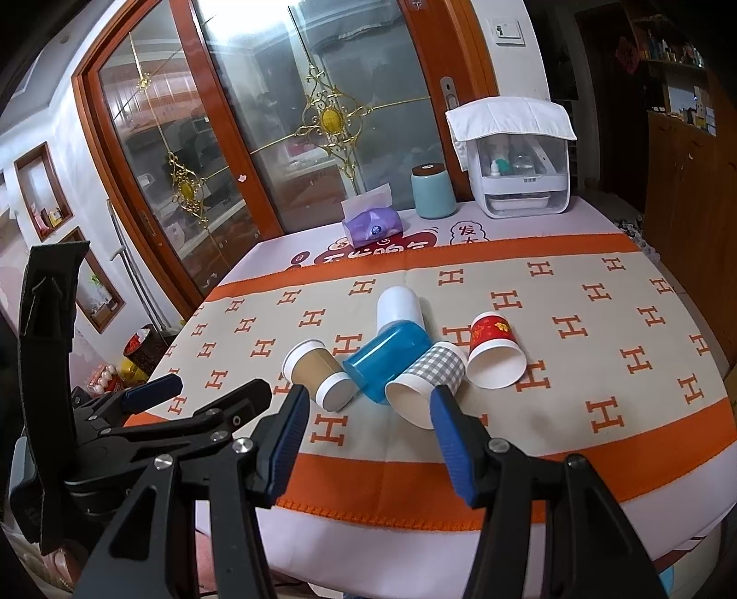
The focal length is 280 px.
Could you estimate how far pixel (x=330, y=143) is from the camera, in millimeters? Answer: 739 mm
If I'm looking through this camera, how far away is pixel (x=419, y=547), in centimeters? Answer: 20.6 cm
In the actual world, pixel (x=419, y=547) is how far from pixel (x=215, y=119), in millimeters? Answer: 1142 mm
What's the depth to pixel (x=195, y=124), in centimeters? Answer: 83.5 cm
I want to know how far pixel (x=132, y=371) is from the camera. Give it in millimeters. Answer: 1168 mm
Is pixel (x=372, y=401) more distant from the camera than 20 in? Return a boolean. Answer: false
